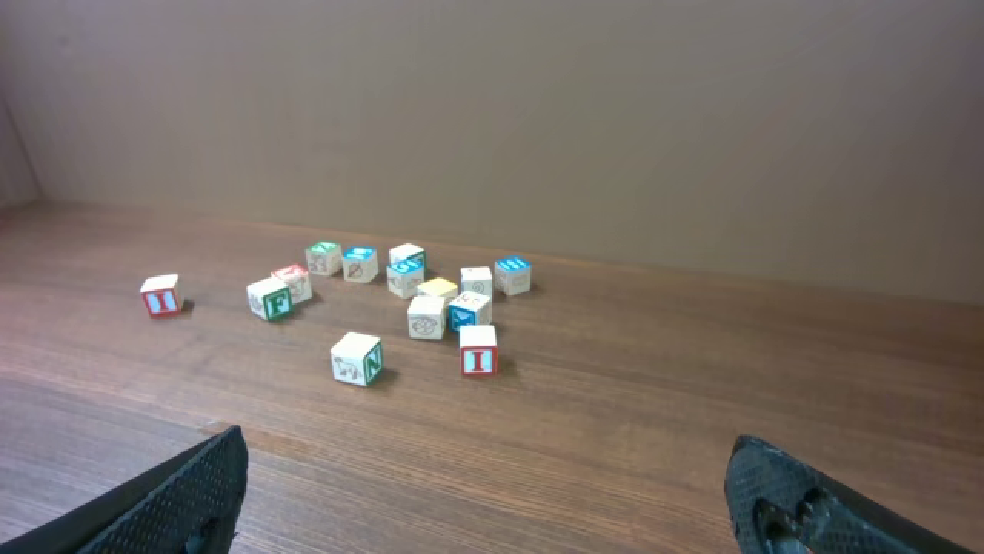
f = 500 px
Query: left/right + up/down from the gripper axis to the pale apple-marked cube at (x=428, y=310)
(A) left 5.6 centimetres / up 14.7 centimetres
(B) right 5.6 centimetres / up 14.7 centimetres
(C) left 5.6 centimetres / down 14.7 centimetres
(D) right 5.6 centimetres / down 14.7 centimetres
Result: C
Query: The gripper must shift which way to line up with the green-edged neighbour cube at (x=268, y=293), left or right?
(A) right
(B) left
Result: B
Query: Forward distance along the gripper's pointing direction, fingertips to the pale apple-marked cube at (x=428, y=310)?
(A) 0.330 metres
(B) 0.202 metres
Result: A
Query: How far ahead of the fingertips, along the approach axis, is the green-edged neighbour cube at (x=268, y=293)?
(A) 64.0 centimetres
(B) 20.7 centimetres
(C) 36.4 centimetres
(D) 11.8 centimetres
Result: C
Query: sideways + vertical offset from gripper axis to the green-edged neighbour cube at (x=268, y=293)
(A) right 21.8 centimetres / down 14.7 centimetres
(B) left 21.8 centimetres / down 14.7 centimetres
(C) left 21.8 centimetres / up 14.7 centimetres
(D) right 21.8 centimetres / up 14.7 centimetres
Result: B
